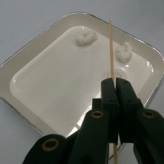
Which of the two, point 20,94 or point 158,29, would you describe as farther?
point 158,29

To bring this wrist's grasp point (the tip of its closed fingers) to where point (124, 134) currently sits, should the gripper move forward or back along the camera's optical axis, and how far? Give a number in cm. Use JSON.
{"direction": "back", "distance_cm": 3.6}

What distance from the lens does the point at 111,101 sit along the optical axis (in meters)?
0.08

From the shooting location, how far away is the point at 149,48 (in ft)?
0.57

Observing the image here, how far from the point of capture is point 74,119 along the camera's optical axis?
6.14 inches

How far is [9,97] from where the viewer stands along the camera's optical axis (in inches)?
6.43

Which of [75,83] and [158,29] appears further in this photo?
[158,29]

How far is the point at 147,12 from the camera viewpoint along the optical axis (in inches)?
9.04

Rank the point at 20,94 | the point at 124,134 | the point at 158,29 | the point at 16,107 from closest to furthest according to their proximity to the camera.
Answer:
the point at 124,134
the point at 16,107
the point at 20,94
the point at 158,29

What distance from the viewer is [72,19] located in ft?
0.69

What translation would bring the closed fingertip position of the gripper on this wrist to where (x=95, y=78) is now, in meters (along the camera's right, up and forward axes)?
(-0.007, 0.011, 0.064)

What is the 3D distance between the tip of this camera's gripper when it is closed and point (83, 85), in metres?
0.07

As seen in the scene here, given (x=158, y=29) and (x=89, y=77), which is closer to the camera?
(x=89, y=77)

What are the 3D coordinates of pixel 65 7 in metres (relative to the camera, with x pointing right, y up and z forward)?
(-0.026, 0.120, 0.244)

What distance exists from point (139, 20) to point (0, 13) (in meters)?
0.21

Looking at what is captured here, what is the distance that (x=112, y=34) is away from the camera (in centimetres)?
19.6

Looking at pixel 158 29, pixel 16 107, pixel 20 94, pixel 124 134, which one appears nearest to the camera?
pixel 124 134

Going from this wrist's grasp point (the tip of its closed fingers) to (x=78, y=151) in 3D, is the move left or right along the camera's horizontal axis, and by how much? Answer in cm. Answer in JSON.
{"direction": "left", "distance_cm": 2.4}

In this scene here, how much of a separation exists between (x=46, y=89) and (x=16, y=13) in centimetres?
14.6

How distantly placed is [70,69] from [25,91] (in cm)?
5.7

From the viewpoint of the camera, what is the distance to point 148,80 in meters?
0.17

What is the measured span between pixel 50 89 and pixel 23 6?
16.0 centimetres

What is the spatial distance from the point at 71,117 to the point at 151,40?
15.3cm

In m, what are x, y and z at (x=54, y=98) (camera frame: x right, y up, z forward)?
(-0.030, -0.018, 0.168)

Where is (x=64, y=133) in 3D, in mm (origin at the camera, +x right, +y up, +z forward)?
(-17, -51, 150)

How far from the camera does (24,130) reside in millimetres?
156

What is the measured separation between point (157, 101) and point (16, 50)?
0.19 m
